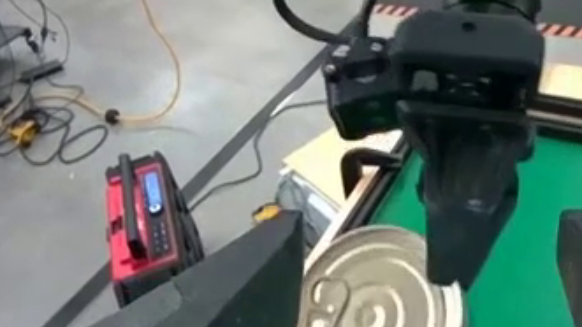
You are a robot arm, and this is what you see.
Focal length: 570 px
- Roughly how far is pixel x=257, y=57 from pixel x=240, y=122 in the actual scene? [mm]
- Approximately 478 millimeters.
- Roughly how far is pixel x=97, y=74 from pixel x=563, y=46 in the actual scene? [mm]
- Approximately 2147 millimeters.
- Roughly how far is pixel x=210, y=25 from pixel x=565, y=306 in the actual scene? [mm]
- Approximately 2702 millimeters.
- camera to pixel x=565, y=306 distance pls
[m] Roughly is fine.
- Approximately 0.54 meters.
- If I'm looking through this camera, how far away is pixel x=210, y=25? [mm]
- Approximately 3008 millimeters.
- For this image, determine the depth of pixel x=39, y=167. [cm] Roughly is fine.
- Approximately 240 centimeters.
